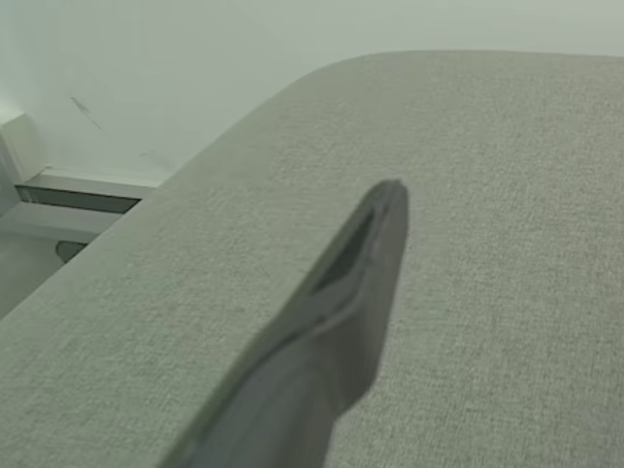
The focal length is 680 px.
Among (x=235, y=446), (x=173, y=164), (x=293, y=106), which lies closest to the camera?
(x=235, y=446)

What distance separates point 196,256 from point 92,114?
67.8cm

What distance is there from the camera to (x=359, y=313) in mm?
88

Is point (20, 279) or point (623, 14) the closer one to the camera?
point (623, 14)

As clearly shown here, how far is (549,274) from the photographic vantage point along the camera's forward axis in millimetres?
277

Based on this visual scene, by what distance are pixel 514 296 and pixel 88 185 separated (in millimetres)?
849

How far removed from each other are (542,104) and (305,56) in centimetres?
42.4

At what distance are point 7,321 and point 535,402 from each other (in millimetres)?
250

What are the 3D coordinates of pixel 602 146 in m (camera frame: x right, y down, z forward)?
(0.156, -0.047, 0.345)

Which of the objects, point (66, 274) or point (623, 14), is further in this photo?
point (623, 14)

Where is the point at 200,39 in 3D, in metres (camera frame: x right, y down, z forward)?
(-0.123, -0.225, 0.838)

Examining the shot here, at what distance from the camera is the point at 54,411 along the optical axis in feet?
0.995

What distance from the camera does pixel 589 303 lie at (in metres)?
0.258

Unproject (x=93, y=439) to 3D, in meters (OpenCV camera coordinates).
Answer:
(-0.075, 0.074, 0.284)

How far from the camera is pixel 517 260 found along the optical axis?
28.9 centimetres

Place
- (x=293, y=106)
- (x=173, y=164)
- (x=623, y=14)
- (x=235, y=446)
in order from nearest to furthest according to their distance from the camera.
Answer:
(x=235, y=446), (x=293, y=106), (x=623, y=14), (x=173, y=164)

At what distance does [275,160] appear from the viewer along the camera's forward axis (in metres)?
0.428

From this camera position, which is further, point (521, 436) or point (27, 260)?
point (27, 260)

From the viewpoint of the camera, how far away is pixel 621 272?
26.4 centimetres

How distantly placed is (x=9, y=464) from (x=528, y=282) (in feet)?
0.664

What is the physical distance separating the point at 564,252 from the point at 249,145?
0.771 feet

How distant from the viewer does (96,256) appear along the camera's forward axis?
0.392 m

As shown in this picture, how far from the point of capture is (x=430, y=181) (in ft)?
1.171
